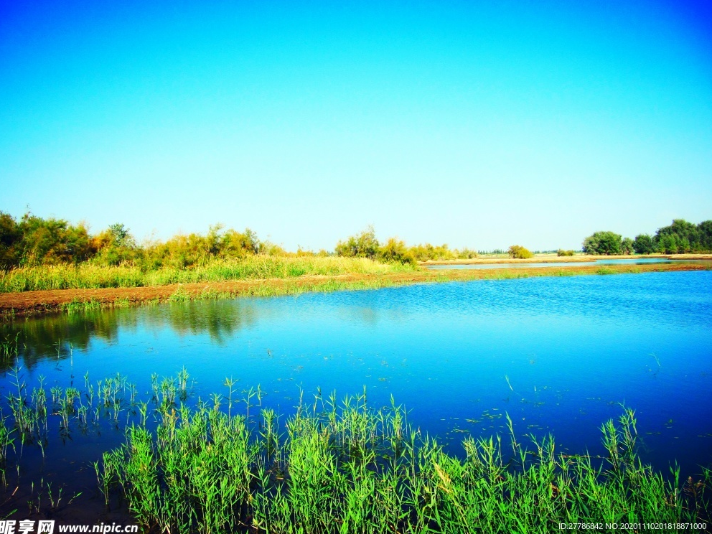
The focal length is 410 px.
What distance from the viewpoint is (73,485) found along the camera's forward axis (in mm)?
4429

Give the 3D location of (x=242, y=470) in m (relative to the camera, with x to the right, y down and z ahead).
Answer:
(-1.22, 2.20, 4.42)

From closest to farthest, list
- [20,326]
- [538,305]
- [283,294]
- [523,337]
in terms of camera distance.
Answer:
[523,337]
[20,326]
[538,305]
[283,294]

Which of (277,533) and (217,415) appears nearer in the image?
(277,533)

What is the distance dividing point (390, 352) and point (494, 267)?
44928 millimetres

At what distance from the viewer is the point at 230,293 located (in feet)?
74.0

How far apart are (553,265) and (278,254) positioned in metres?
36.2

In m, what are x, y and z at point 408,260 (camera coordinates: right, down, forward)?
(5.98, -0.67, 46.97)

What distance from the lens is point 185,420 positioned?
5.46 meters

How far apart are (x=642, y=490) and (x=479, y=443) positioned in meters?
1.74

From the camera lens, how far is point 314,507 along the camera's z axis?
12.2 ft

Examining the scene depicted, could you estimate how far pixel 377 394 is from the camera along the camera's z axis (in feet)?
24.0

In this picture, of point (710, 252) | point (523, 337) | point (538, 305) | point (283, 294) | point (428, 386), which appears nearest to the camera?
point (428, 386)

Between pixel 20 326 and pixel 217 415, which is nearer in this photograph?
pixel 217 415

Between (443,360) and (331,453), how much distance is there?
5.21 m

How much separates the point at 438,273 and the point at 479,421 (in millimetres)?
33344

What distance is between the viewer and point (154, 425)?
19.9 ft

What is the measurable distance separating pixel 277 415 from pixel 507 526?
374cm

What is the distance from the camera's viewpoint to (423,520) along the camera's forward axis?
148 inches

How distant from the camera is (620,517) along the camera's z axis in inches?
129

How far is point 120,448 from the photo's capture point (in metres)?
5.09

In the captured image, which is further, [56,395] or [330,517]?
[56,395]

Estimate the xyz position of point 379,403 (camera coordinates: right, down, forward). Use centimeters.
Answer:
(39, 229, 684)
